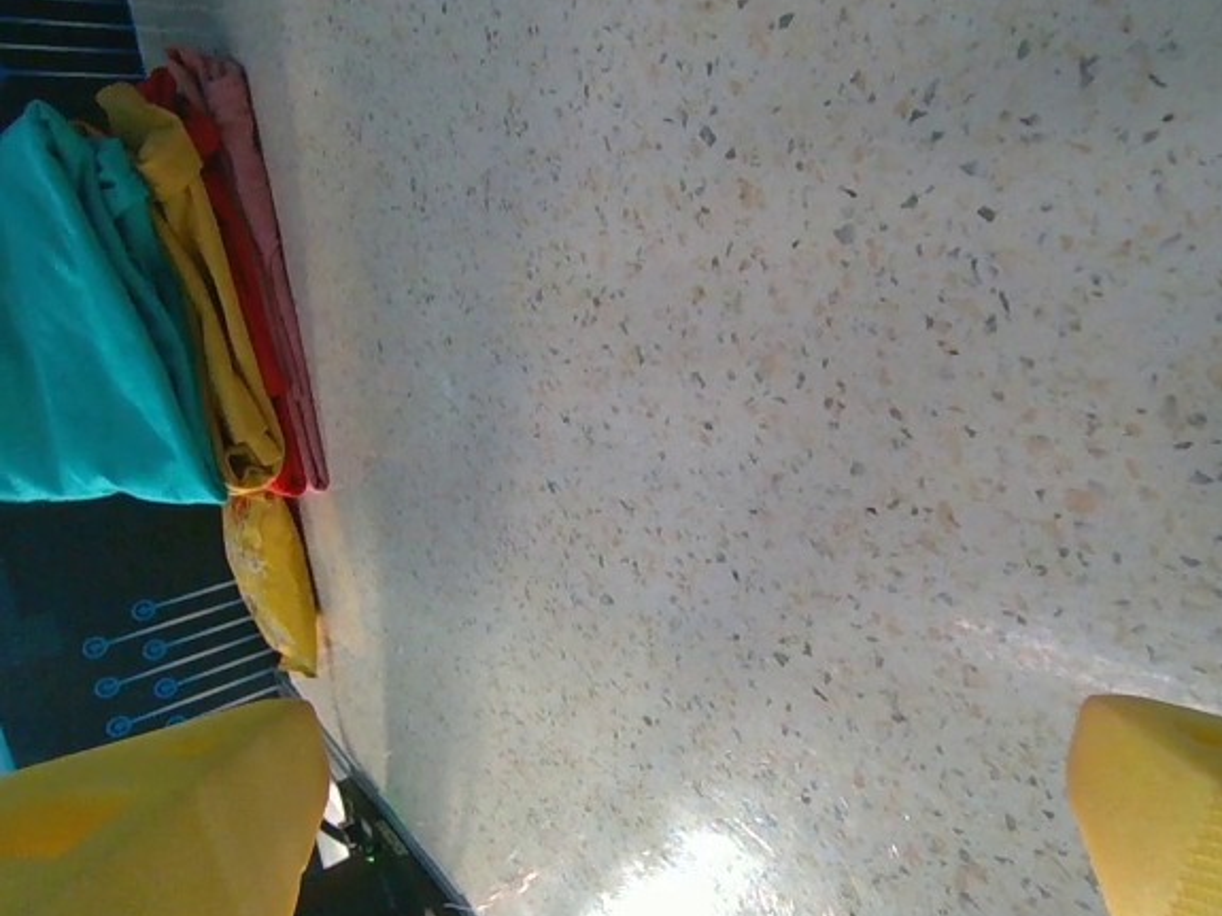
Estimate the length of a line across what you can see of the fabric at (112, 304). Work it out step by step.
Physical size ≈ 17.4 cm
Opposite edges: (112, 141), (112, 494)
Apparent size = 494 - 141 = 353 px
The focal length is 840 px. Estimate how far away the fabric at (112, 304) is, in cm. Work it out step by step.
Depth = focal length · physical size / apparent size = 840 · 17.4 / 353 = 41.4 cm
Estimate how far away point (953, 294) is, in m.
0.132
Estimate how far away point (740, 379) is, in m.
0.176
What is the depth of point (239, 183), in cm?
41.3
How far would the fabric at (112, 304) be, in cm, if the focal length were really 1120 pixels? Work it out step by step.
Depth = focal length · physical size / apparent size = 1120 · 17.4 / 353 = 55.2 cm
